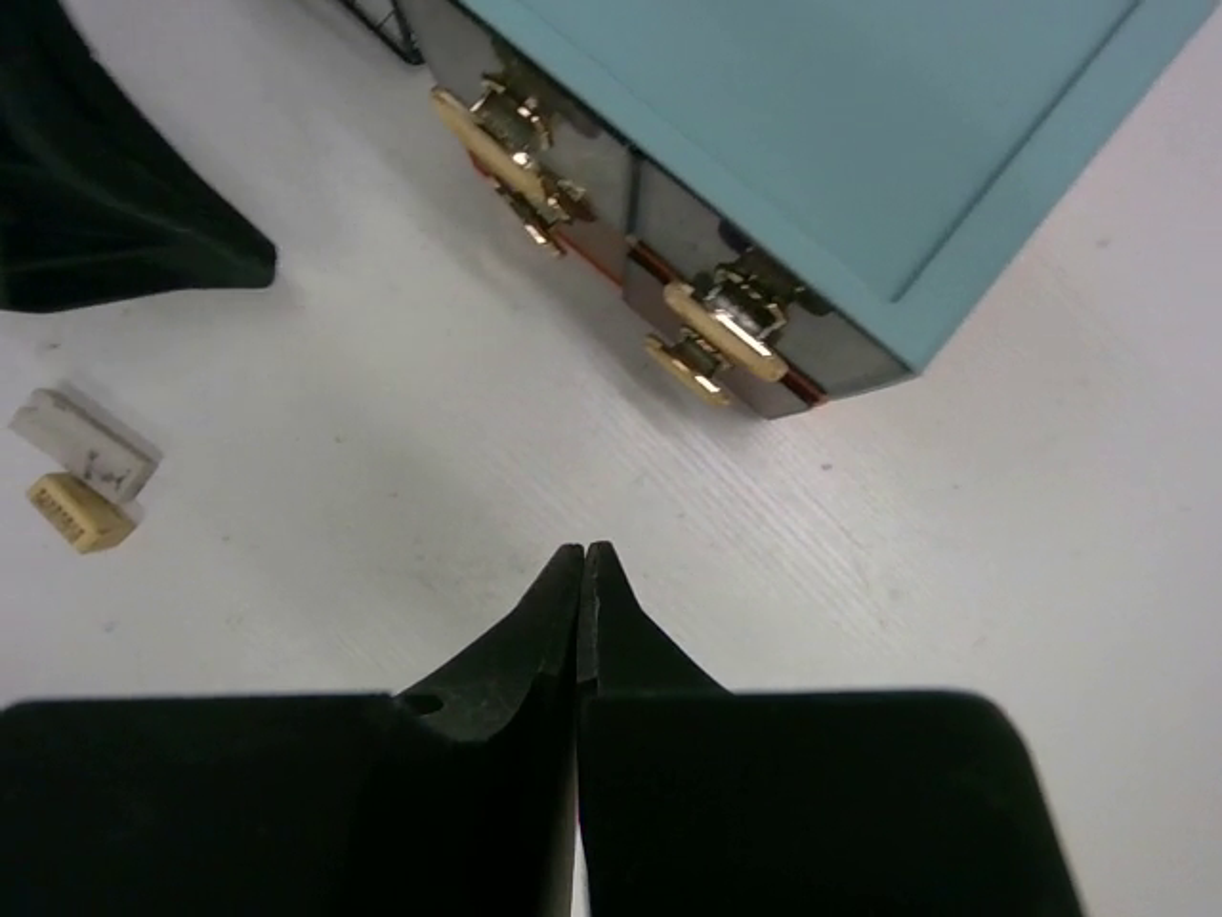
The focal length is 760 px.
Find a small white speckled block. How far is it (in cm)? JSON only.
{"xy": [52, 425], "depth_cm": 30.2}
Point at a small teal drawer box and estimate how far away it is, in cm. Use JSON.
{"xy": [804, 180], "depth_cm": 17.3}
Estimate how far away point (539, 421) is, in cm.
31.7
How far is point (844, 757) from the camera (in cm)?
3.2
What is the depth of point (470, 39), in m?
0.187
